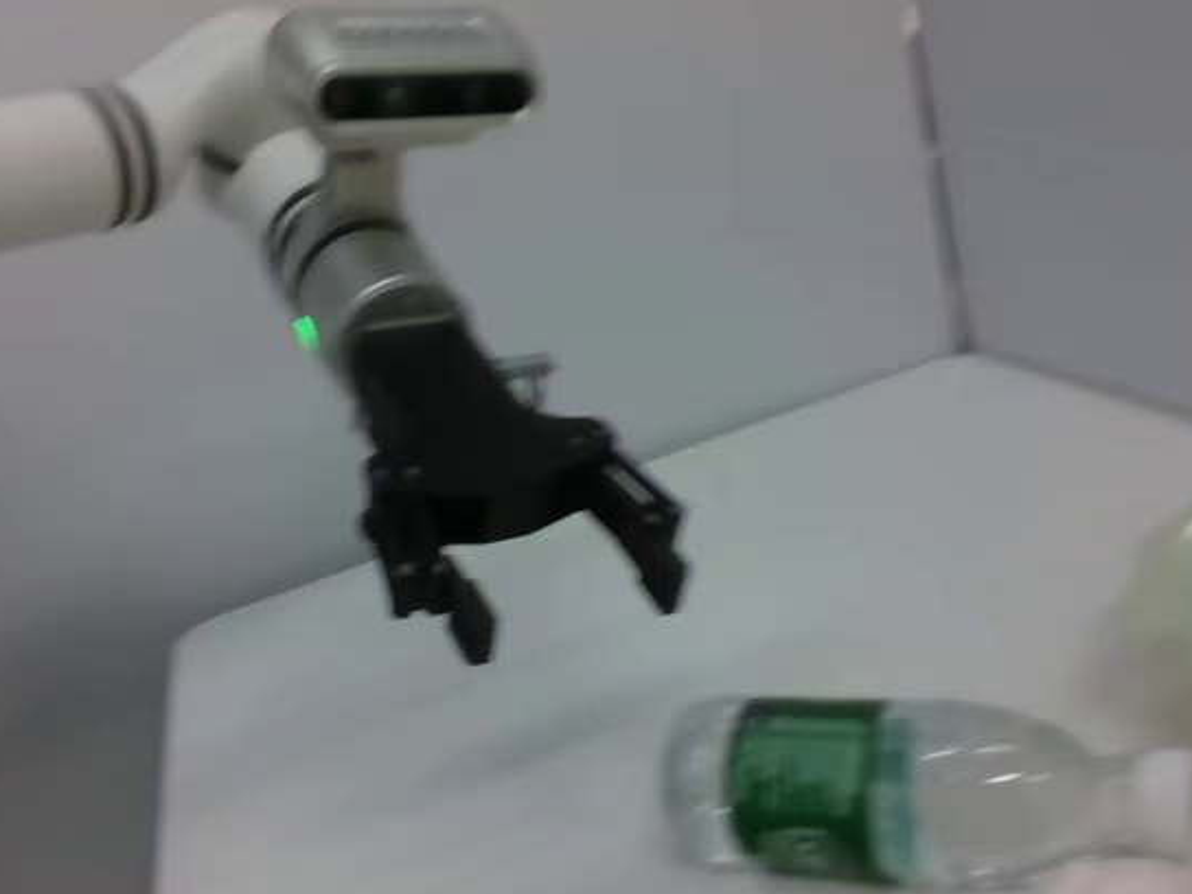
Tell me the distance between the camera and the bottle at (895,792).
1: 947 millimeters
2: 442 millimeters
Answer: 2
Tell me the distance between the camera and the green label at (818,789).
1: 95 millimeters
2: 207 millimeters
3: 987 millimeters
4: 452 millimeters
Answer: 4
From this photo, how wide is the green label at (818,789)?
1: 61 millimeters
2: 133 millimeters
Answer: 1
